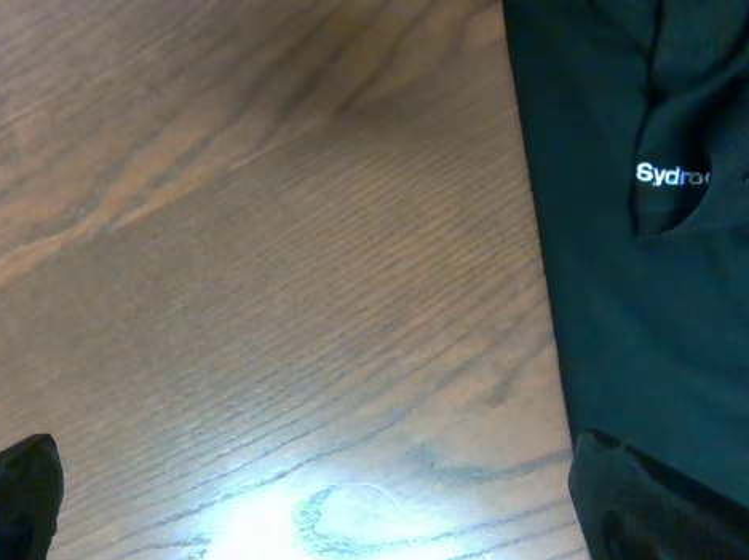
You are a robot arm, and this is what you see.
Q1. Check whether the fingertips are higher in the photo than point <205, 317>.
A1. no

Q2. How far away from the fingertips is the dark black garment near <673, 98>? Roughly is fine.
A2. 28 centimeters

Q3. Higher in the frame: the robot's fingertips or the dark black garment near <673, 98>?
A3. the dark black garment near <673, 98>

